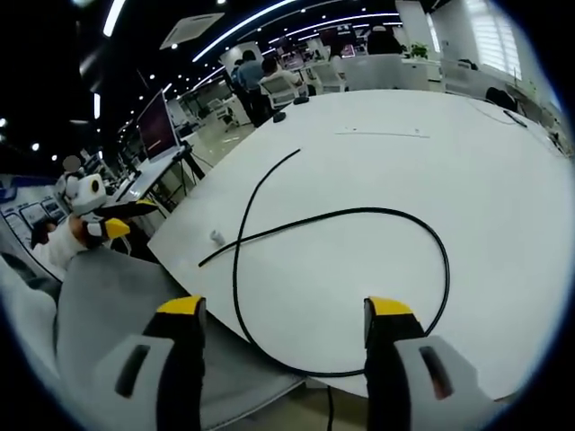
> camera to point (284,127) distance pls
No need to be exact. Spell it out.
twenty-nine inches
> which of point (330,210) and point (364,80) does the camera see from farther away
point (364,80)
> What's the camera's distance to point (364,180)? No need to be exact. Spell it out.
fourteen inches
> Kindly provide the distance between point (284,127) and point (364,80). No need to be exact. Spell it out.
thirty-five inches
